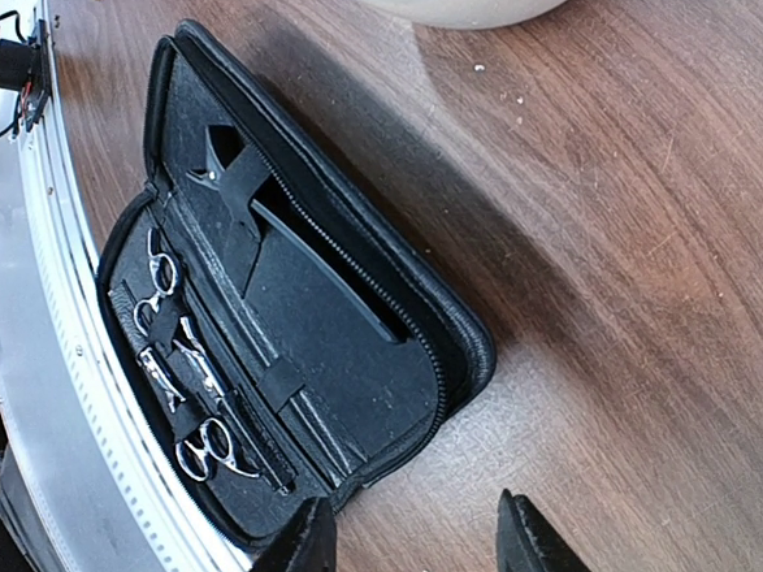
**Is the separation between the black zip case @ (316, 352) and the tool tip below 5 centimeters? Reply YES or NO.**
NO

